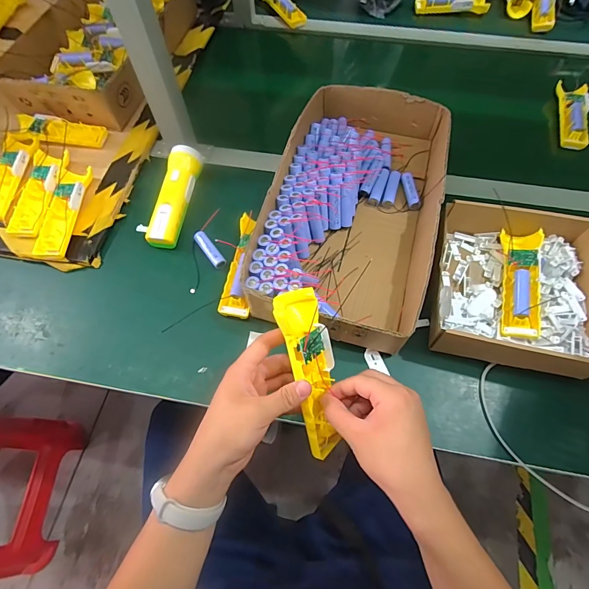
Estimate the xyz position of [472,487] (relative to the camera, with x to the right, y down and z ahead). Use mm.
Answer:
(534, 576, 1051)

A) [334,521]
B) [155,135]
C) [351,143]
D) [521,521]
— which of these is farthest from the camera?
[521,521]

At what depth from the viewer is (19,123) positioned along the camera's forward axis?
65.6cm

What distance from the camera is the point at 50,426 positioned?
101.7 cm

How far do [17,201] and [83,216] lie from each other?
10.4 cm

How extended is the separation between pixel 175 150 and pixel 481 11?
80.8 cm

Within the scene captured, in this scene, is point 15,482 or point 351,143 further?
point 15,482

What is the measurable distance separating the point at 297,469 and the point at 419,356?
736 millimetres

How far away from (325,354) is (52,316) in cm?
40.9

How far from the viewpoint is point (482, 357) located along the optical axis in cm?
45.5

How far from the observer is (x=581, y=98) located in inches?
25.83

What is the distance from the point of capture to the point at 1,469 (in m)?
1.094

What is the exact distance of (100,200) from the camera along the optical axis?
583 mm

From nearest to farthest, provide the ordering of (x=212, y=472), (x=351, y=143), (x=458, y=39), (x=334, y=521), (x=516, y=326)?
(x=212, y=472), (x=516, y=326), (x=334, y=521), (x=351, y=143), (x=458, y=39)

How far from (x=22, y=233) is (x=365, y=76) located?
92.9 cm

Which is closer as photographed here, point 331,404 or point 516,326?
point 331,404

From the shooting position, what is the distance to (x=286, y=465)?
1058 mm

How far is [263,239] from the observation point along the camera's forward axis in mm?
471

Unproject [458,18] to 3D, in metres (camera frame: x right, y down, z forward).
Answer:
(0.395, -0.662, 0.852)

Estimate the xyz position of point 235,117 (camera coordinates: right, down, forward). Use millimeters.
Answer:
(-164, -494, 1003)

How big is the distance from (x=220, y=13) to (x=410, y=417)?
1014 mm

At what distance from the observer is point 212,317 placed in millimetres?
488

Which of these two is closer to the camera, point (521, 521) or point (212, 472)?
point (212, 472)
